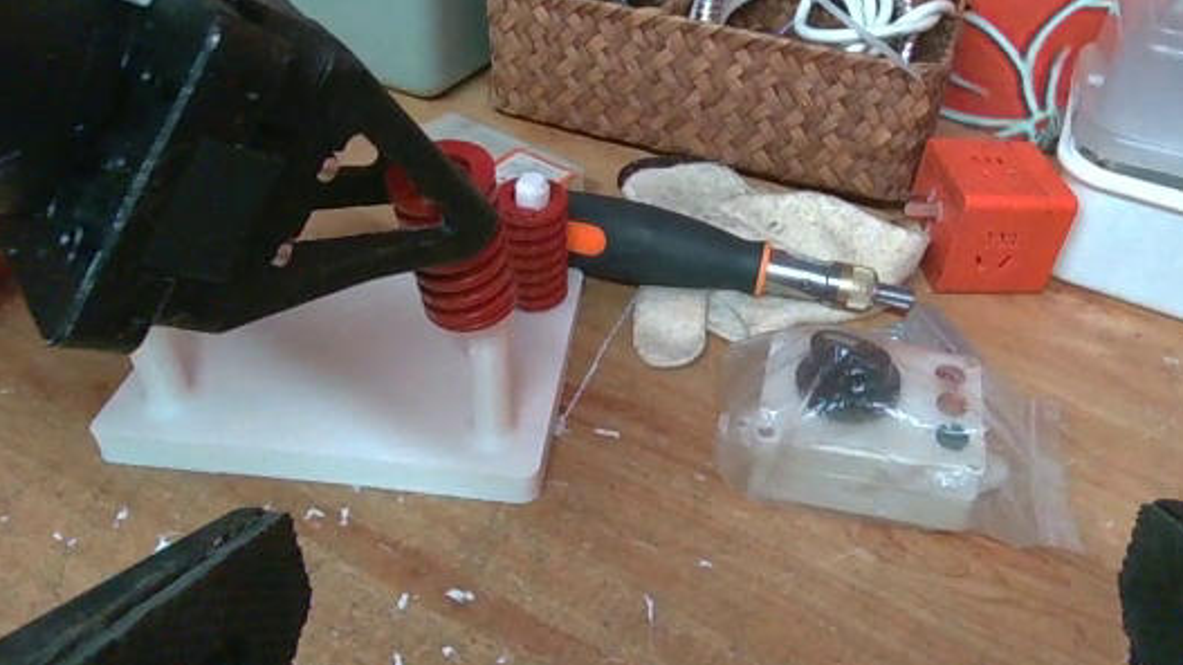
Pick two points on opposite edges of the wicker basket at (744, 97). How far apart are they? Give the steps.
Actual size ≈ 26.0 cm
Edges: (492, 88), (946, 88)
Apparent size = 946 - 492 = 454 px
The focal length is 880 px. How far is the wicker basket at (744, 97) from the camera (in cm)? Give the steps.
Distance = focal length · actual size / apparent size = 880 · 26.0 / 454 = 50.4 cm
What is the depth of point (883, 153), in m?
0.460
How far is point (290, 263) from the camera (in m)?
0.186
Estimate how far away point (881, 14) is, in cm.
47.9
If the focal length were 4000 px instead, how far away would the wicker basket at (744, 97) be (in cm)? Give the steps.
Distance = focal length · actual size / apparent size = 4000 · 26.0 / 454 = 229.1 cm
